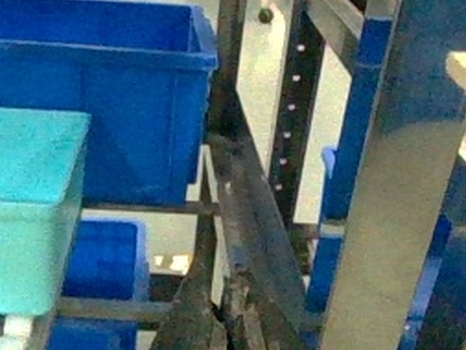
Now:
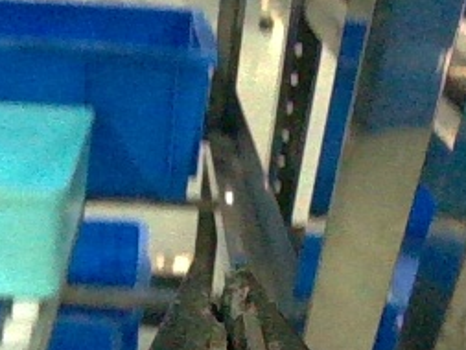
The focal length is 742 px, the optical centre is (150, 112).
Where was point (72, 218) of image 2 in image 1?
[68, 228]
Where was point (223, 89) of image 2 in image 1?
[223, 88]
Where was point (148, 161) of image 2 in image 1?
[146, 165]
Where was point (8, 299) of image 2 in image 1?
[1, 317]
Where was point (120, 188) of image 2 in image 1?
[117, 193]
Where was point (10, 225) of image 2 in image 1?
[1, 240]
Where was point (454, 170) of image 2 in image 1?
out of view
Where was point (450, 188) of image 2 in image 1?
out of view
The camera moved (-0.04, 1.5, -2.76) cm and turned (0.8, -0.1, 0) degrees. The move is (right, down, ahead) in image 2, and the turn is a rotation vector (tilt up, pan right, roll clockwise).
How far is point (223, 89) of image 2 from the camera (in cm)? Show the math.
Match in image 1: (223, 88)
Lens distortion: small
Without the rotation = (223, 88) rotated by (-0.8, 0.1, 0) degrees = (224, 98)
Disparity in y = 98 − 89 = 9 px, too small to triangulate
Depth ≈ 99.2 cm
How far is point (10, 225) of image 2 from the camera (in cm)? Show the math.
Match in image 1: (1, 240)
Lens distortion: small
Without the rotation = (1, 240) rotated by (-0.8, 0.1, 0) degrees = (2, 251)
Disparity in y = 251 − 225 = 26 px
Pixels from centre = 251 − 112 = 139 px
Depth = (focal length × move down − pixels from centre × move ahead) ÷ disparity = (742 × 1.5 − 139 × (-2.76)) ÷ 26 = (1113 − (-383.64)) ÷ 26 = 1496.64 ÷ 26 = 57.6 cm
